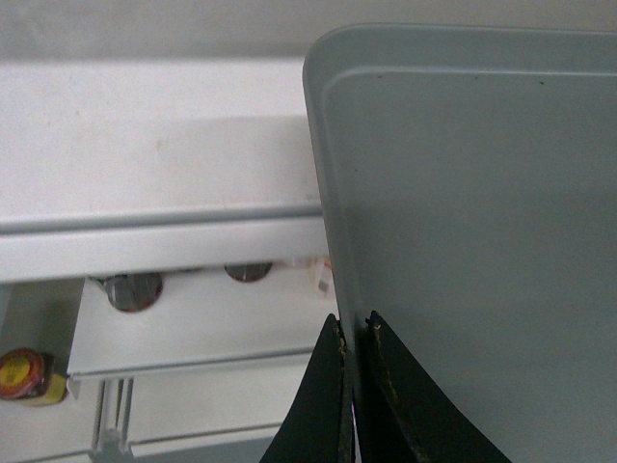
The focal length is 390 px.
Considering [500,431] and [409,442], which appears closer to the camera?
[409,442]

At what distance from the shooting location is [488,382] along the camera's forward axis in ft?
0.33

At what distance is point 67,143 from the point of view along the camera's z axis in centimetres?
23.5

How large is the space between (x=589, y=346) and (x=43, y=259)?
0.793 ft

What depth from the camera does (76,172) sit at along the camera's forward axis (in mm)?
223

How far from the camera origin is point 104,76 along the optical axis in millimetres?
272

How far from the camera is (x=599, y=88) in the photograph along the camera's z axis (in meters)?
0.18

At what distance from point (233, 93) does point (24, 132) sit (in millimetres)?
131

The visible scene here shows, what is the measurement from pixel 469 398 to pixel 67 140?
0.26m

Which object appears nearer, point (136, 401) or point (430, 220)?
point (430, 220)

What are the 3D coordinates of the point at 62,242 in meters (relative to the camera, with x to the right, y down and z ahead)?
(-0.132, 0.002, 0.202)

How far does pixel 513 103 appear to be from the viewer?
0.16m

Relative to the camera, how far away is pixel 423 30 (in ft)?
0.51

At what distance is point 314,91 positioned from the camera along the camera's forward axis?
0.14 m

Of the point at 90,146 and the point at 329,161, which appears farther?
the point at 90,146

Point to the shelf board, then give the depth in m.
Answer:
(145, 154), 0.233 m

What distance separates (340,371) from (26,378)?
26.80 inches

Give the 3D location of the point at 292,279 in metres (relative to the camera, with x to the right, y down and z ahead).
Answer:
(-0.031, 0.055, 0.526)
